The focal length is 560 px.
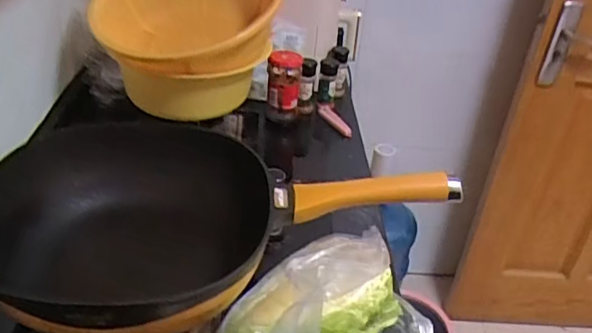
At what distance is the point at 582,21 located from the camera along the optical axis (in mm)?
1211

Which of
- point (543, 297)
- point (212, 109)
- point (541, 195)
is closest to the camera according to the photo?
point (212, 109)

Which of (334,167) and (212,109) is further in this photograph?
(334,167)

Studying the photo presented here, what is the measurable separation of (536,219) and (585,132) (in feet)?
0.910

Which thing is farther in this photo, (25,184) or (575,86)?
(575,86)

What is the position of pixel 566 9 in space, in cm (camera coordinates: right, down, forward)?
(58.0, -33.6, 120.2)

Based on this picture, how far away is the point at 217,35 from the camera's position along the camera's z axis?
1.091 m

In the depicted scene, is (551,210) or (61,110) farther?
(551,210)

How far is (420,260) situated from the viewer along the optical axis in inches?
69.58

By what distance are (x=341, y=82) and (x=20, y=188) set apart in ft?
2.380

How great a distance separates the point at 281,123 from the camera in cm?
108.8

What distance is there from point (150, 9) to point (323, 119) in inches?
15.50

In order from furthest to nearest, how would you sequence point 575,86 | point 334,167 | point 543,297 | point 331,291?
point 543,297 → point 575,86 → point 334,167 → point 331,291

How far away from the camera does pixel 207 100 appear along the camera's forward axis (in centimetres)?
92.6

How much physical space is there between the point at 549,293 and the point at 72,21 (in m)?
1.485

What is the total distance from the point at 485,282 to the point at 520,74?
643 mm

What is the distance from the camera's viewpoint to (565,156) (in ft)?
4.578

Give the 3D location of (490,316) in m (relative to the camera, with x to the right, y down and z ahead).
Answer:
(0.604, 0.465, 1.740)

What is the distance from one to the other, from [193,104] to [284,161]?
10.21 inches

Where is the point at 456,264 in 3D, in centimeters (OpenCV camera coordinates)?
(53.2, 32.4, 185.6)

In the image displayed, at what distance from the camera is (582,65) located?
1259 mm

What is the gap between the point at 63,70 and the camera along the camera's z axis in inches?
41.86

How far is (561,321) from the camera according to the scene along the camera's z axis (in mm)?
1751
